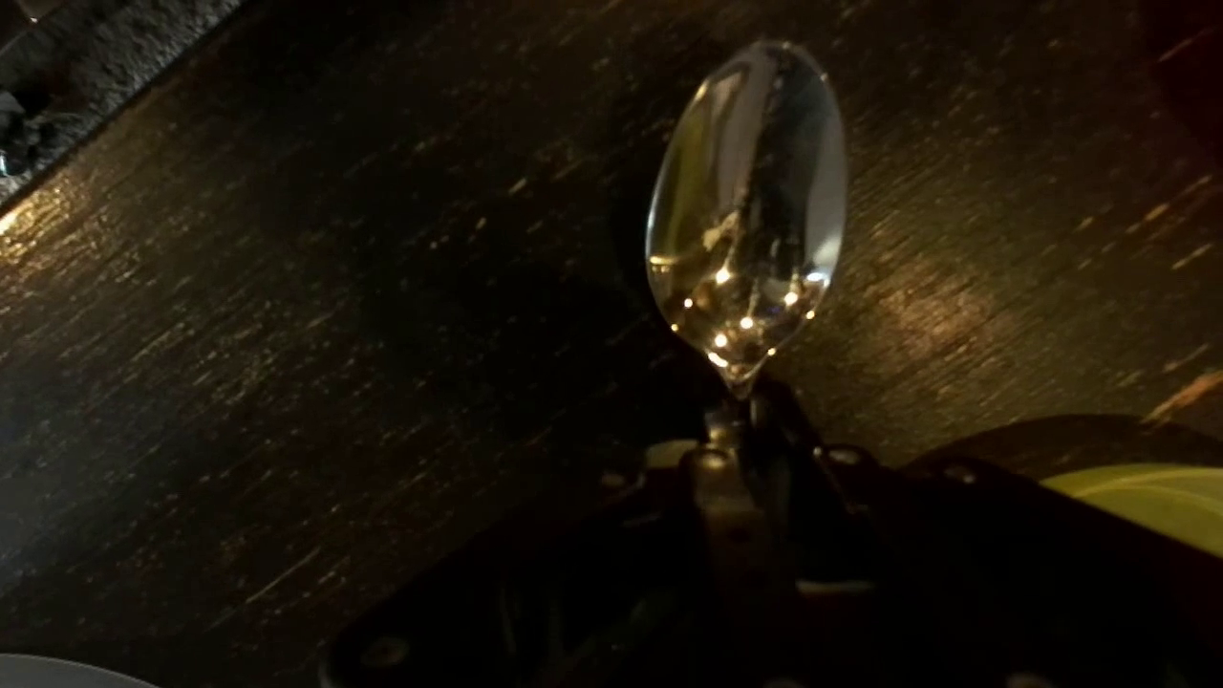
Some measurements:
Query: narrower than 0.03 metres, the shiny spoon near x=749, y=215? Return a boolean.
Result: false
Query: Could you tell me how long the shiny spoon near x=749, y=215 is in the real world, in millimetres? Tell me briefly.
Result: Measured end to end, the shiny spoon near x=749, y=215 is approximately 69 millimetres.
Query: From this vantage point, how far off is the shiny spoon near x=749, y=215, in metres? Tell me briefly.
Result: In camera coordinates, the shiny spoon near x=749, y=215 has a depth of 0.149 metres.
